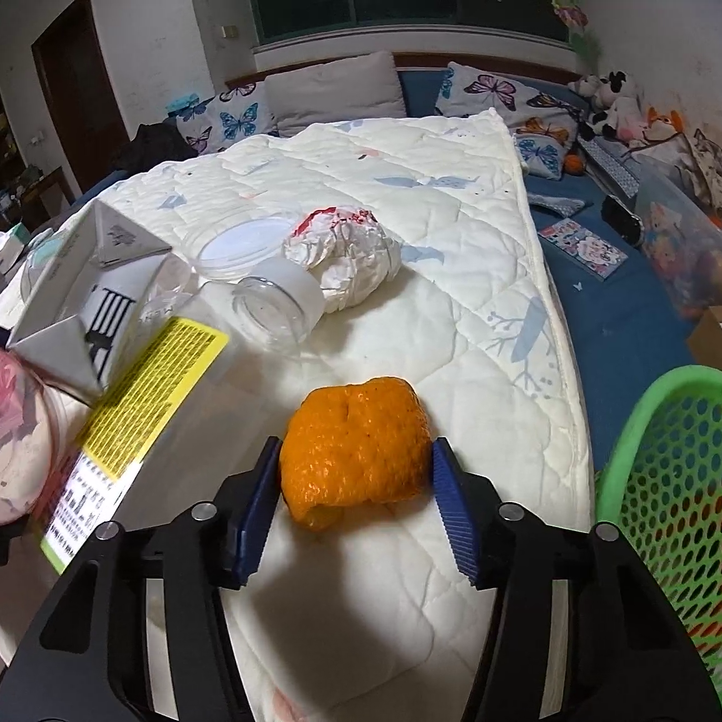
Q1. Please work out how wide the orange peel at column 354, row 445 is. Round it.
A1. Just about 2 inches.

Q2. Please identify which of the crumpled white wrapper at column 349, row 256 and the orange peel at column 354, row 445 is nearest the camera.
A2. The orange peel, by the look of it.

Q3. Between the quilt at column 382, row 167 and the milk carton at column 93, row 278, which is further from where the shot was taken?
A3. The quilt is deeper.

